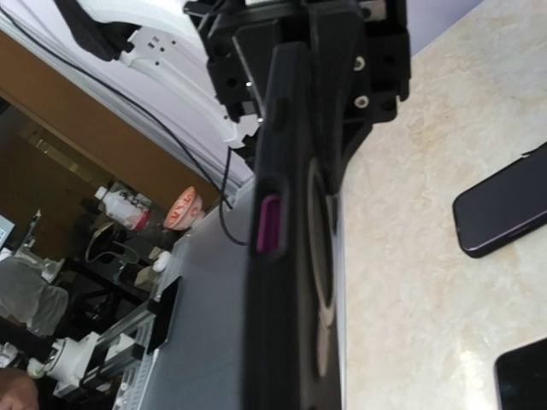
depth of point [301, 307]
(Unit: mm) 86
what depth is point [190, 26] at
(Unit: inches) 13.7
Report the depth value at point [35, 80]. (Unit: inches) 61.2
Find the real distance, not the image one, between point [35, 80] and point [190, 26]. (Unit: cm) 151.7
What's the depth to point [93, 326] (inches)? 120.8
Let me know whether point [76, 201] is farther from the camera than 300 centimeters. Yes.
